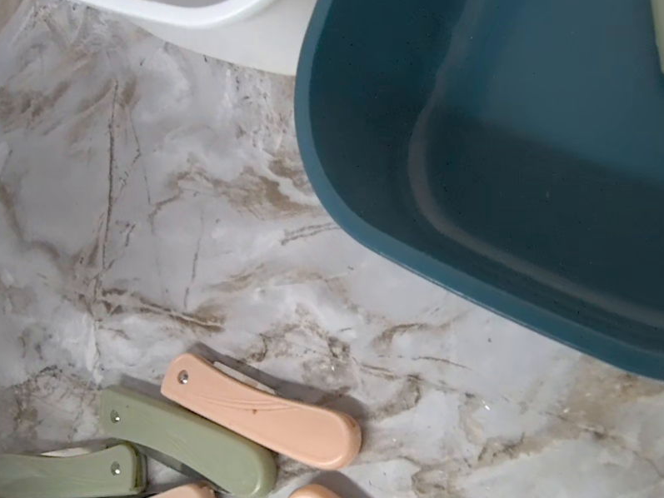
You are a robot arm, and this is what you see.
Operator: Please report the distance between the lens and the surface at (x=616, y=212). Give it in mm.
Robot: About 183 mm.
Operator: From the camera's point of view, which is nearer: the surface at (x=302, y=109) or the surface at (x=423, y=417)?
Robot: The surface at (x=302, y=109).
Operator: Which sits further from the lens, the surface at (x=105, y=27) or the surface at (x=521, y=356)?
Robot: The surface at (x=105, y=27).
Operator: Depth reading at the surface at (x=328, y=419), in mm?
Robot: About 215 mm.
Operator: Tell me if the surface at (x=611, y=30) is nearer to the camera than 300 mm.
Robot: Yep.
Operator: how far away is the surface at (x=302, y=109) from the surface at (x=616, y=212)
Give it in mm.
Robot: About 108 mm.
